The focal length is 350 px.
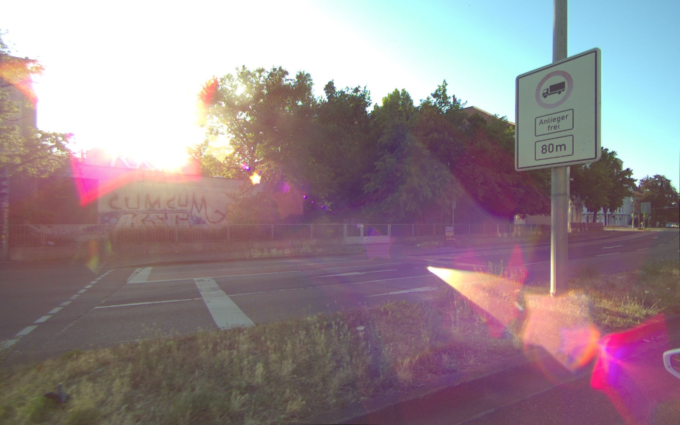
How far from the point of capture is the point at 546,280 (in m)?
6.93

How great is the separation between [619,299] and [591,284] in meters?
1.21

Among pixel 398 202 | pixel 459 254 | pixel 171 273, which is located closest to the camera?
pixel 171 273

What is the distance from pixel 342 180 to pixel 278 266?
74.9ft

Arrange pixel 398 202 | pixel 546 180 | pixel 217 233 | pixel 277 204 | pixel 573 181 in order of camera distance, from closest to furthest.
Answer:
pixel 217 233, pixel 277 204, pixel 398 202, pixel 546 180, pixel 573 181

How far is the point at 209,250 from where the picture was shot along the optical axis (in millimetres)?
16583

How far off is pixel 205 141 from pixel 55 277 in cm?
4245

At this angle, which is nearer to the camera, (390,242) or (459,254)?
(459,254)

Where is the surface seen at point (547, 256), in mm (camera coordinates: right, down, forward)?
(7787, 1533, 13294)

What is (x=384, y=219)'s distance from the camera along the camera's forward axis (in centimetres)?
2671

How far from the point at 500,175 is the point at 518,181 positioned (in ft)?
8.28

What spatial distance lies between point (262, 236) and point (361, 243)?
585 centimetres

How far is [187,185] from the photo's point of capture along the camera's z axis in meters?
27.8

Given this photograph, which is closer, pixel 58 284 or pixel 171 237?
pixel 58 284

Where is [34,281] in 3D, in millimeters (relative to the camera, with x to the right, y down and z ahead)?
(-8214, 1693, 9287)

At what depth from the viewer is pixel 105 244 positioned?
15013 millimetres

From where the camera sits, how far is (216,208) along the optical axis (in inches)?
1161

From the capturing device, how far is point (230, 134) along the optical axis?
48.0 meters

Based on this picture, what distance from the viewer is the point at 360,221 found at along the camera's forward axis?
23105 millimetres

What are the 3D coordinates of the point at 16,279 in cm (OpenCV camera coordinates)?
(-886, 169, 947)

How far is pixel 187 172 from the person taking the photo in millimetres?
27787

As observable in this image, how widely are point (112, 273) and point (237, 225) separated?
8.64 metres

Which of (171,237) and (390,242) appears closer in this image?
(171,237)
